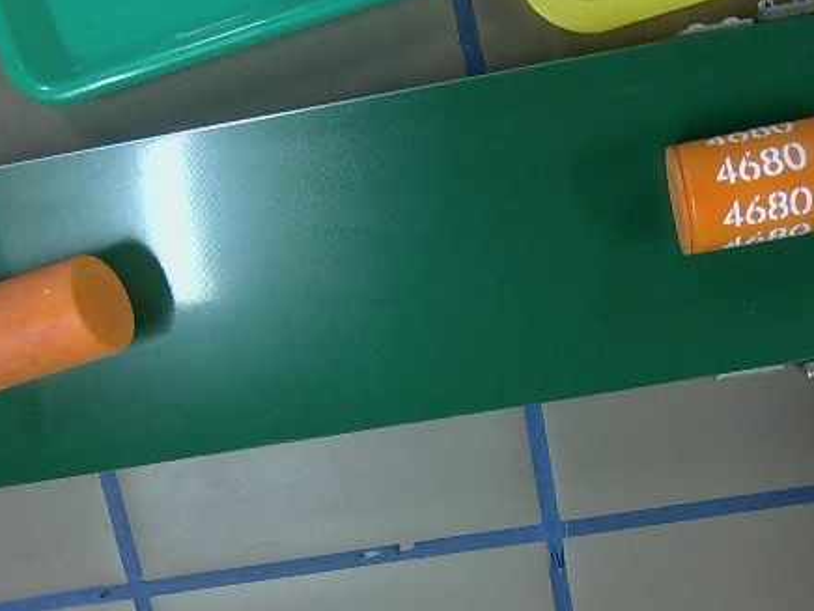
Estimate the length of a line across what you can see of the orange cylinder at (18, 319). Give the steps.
Physical span ≈ 4.3 cm
Edge pixels: (6, 281), (37, 375)
Span in pixels = √((37 − 6)² + (375 − 281)²) = 99 px
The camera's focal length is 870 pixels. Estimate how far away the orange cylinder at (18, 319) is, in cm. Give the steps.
Depth = focal length × physical span ÷ span in pixels = 870 × 4.3 ÷ 99 = 37.8 cm
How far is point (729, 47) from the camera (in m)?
0.373
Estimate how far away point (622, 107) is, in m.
0.379
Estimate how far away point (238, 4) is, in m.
0.440
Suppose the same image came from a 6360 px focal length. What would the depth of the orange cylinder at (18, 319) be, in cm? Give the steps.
Depth = focal length × physical span ÷ span in pixels = 6360 × 4.3 ÷ 99 = 276.2 cm
